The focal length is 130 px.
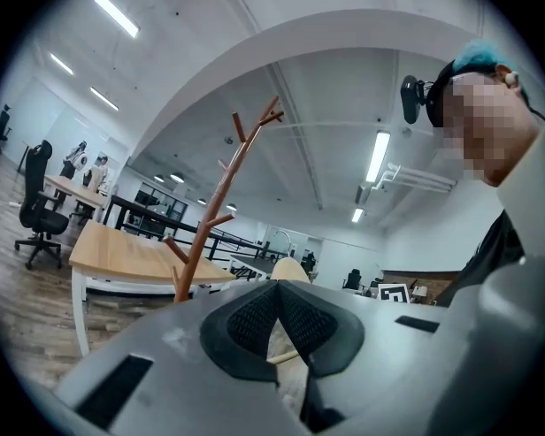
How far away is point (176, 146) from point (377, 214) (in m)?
7.54

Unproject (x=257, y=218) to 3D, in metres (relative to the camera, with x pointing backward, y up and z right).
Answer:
(-6.290, -0.043, -0.734)

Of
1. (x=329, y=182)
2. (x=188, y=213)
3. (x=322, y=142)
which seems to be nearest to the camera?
(x=322, y=142)

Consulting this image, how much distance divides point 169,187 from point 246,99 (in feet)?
19.12

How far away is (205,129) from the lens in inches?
117.10

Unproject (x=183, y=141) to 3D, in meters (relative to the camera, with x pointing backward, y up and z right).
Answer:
(-3.522, 2.501, -2.906)

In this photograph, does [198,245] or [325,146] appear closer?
[198,245]

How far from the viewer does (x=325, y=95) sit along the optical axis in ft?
5.04

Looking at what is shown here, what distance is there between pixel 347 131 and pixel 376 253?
15.871 feet

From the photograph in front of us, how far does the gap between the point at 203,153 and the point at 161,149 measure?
2.04 m

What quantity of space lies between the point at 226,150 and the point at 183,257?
4.22 m

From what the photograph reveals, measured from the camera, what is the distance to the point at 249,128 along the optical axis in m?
2.72

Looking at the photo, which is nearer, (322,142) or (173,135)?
(322,142)

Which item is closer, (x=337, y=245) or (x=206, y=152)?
(x=206, y=152)

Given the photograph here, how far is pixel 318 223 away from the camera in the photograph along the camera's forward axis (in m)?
5.60

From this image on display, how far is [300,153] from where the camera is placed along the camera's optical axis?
2932 mm

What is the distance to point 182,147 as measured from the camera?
3823 mm

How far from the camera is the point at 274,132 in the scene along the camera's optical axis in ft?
8.68

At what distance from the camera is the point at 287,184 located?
471.7 centimetres

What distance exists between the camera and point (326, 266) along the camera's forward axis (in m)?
5.01

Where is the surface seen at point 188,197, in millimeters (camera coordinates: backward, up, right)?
(-6034, 1008, -4191)

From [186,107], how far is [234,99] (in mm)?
1479

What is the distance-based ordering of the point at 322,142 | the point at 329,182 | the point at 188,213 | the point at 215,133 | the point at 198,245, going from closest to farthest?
1. the point at 198,245
2. the point at 322,142
3. the point at 215,133
4. the point at 329,182
5. the point at 188,213
